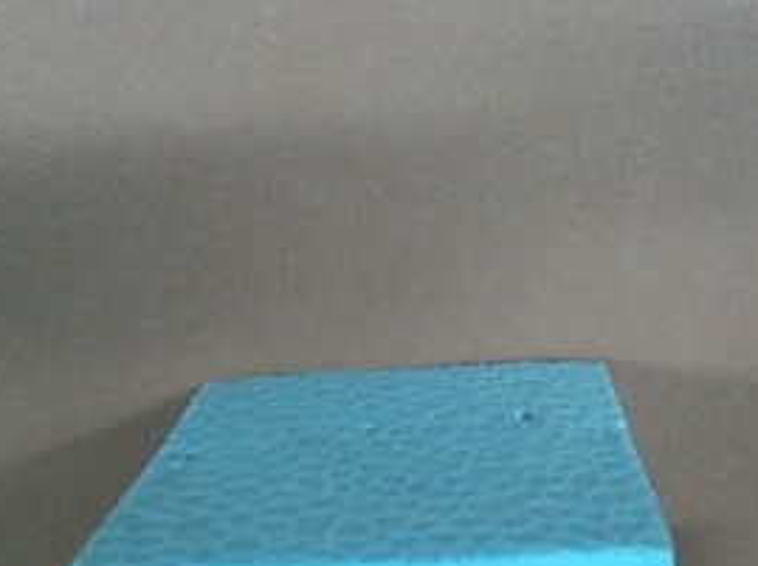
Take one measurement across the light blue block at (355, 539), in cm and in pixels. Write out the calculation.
True span ≈ 5.7 cm
Opposite edges: (84, 544), (668, 534)
Span in the image = √((668 − 84)² + (544 − 534)²) = 584 px
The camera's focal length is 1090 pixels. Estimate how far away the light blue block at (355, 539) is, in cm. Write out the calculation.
Depth = focal length × true span ÷ span in the image = 1090 × 5.7 ÷ 584 = 10.6 cm
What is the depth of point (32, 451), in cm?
16.0
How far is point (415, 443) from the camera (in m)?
0.13
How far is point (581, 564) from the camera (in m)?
0.10
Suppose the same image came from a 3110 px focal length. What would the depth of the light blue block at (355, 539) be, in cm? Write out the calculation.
Depth = focal length × true span ÷ span in the image = 3110 × 5.7 ÷ 584 = 30.4 cm
